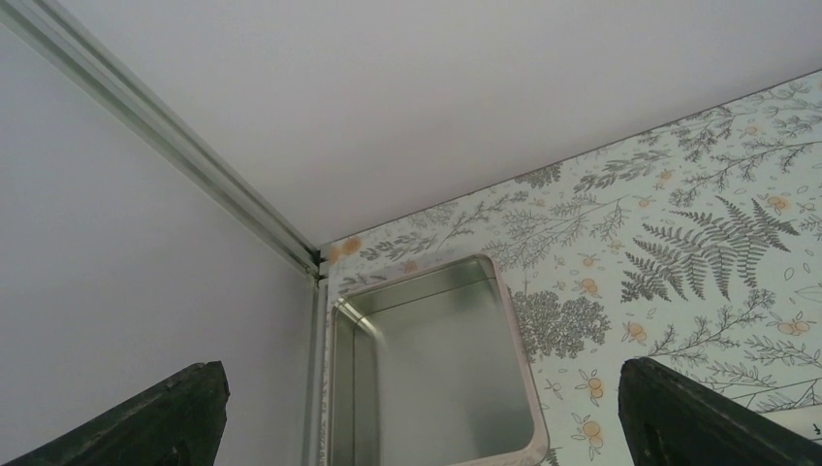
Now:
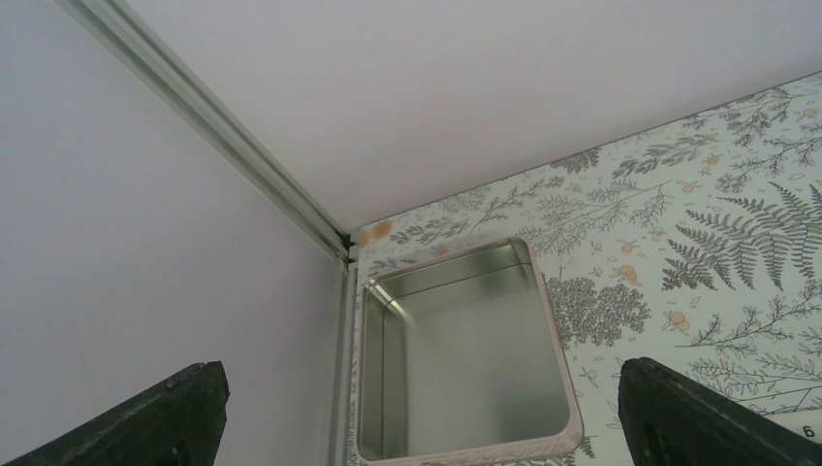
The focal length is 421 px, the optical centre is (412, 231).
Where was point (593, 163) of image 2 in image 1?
[555, 178]
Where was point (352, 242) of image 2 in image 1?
[322, 258]
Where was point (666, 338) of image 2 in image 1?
[625, 349]
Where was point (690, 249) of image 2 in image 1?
[646, 261]
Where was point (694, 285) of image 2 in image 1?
[650, 297]
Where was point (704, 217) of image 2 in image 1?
[658, 231]
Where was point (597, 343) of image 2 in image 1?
[561, 355]
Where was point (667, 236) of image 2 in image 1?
[625, 249]
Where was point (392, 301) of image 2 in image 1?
[362, 318]
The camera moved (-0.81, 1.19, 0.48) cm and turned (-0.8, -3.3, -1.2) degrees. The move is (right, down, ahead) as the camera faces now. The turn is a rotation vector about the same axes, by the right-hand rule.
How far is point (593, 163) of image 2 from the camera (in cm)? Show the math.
Match in image 1: (555, 178)
Lens distortion: small
Without the rotation = (555, 178) rotated by (0.8, 3.3, 1.2) degrees = (584, 174)
Disparity in y = 174 - 163 = 11 px
Pixels from centre = 174 - 231 = -57 px
Depth = (focal length × move down - pixels from centre × move ahead) / disparity = (421 × 1.19 - (-57) × 0.48) / 11 = (500.99 - (-27.36)) / 11 = 528.35 / 11 = 48.0 cm
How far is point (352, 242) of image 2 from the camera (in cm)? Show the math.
Match in image 1: (322, 258)
Lens distortion: small
Without the rotation = (322, 258) rotated by (0.8, 3.3, 1.2) degrees = (347, 250)
Disparity in y = 250 - 242 = 8 px, too small to triangulate
Estimated depth ≈ 60.9 cm
